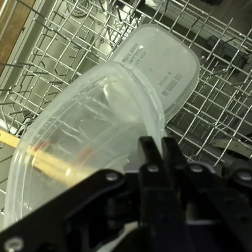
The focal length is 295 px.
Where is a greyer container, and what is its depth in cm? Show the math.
Pixel: (164, 59)
Edges: (128, 36), (189, 97)
Apparent size = √((189 - 128)² + (97 - 36)²) = 86 px
Real size ≈ 14.7 cm
Depth = focal length · real size / apparent size = 295 · 14.7 / 86 = 50.4 cm
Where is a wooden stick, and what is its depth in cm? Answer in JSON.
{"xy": [6, 137], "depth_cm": 66.9}
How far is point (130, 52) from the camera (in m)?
0.507
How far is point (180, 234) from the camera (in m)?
0.081
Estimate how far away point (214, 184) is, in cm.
11.5
